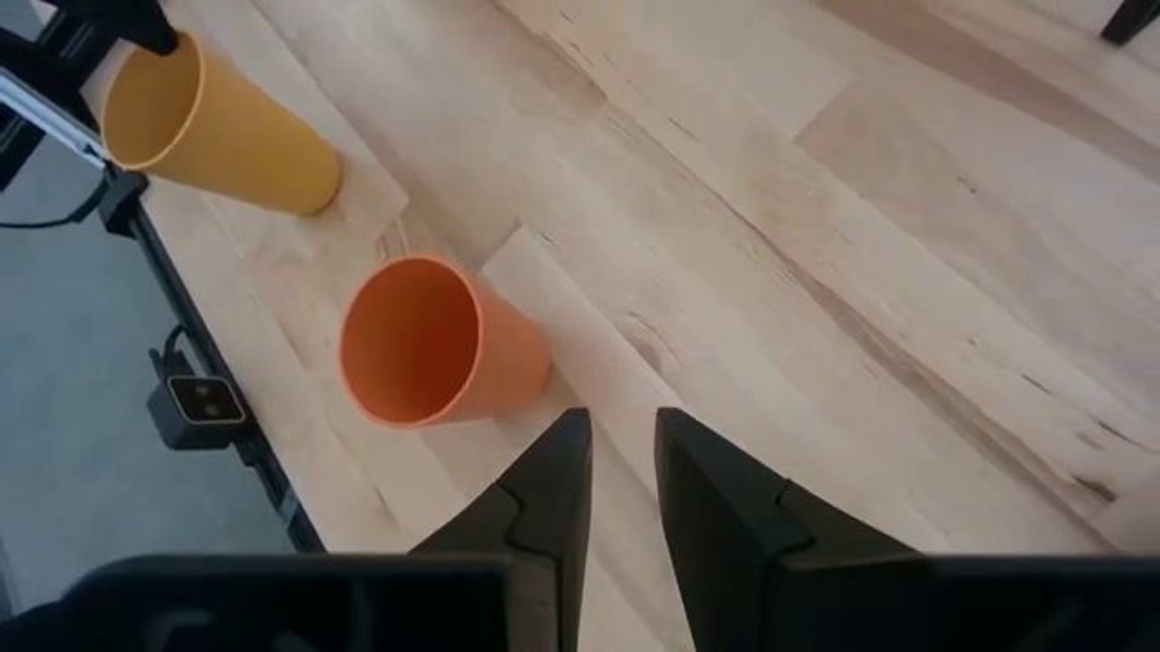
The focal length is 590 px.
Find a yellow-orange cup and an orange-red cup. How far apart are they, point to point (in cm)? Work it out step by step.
Yellow-orange cup: pixel (194, 127), depth ≈ 32.3 cm
Orange-red cup: pixel (444, 354), depth ≈ 33.4 cm
Offset in the image plane ≈ 18.7 cm
Depth offset = 33.4 - 32.3 = 1.1 cm
Distance = √(offset in the image plane² + depth offset²) = √(18.7² + 1.1²) = 18.7 cm
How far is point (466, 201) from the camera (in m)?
0.391
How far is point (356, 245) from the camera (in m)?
0.420
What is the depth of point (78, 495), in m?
1.696
